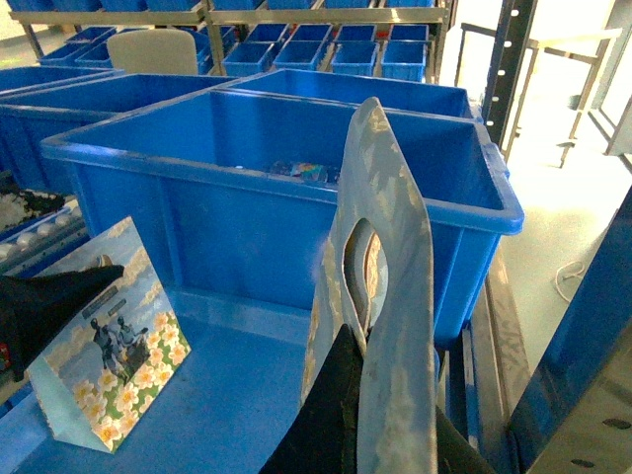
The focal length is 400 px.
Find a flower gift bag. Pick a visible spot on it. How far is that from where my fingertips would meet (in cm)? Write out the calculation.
Where the fingertips would meet: pixel (358, 334), depth ≈ 10.1 cm
Flower gift bag: pixel (97, 377), depth ≈ 30.5 cm
Ahead = object depth - fingertip depth = 30.5 - 10.1 = 20.4 cm
Right of the fingertips ≈ -18.4 cm
Down from the fingertips ≈ 8.0 cm
Total distance = sqrt(ahead^2 + right^2 + down^2) = sqrt(20.4^2 + (-18.4)^2 + 8.0^2) = 28.6 cm
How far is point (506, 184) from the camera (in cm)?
38.4
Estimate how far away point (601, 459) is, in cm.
23.8
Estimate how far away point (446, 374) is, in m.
0.407
